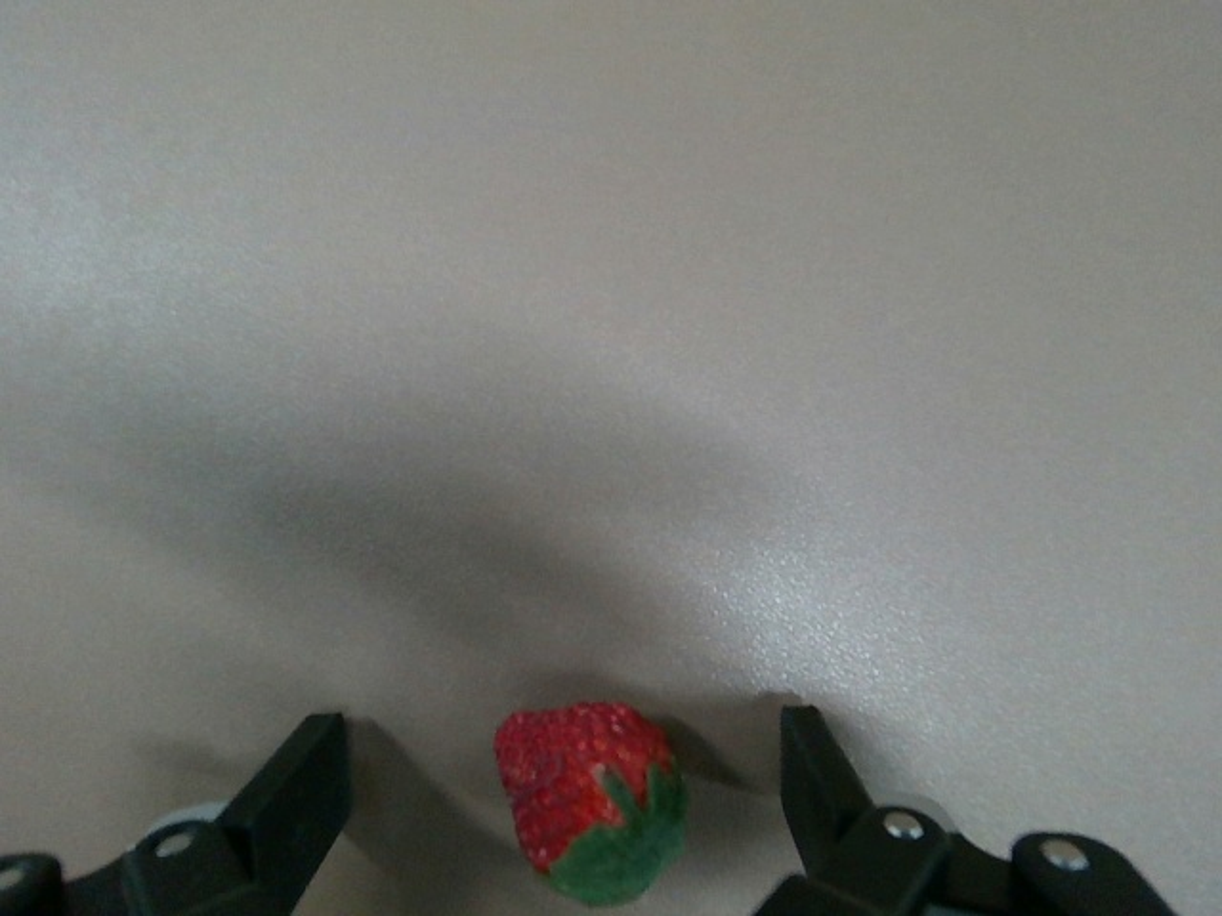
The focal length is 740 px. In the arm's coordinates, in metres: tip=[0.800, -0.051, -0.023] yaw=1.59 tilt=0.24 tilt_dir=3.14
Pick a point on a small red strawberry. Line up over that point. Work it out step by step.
Small red strawberry: pixel (592, 781)
Where the gripper would land: (567, 729)
Error right in the image ≈ 0.007 m
Error up in the image ≈ 0.002 m
Image right, in the arm's axes = (cos(yaw), sin(yaw)) = (cos(1.59), sin(1.59)) = (-0.019, 1.000)
Image up, in the arm's axes = (-sin(yaw), cos(yaw)) = (-1.000, -0.019)
Move = error right × image right + error up × image up = 0.007 × (-0.019, 1.000) + 0.002 × (-1.000, -0.019) = (-0.002, 0.007) m
Goal = tip + move = (0.800, -0.051) + (-0.002, 0.007) = (0.798, -0.044) m
Length of the move = √((-0.002)² + 0.007²) = 0.007 m
Already lined up (within 0.02 m)? 0.007 < 0.02, so yes
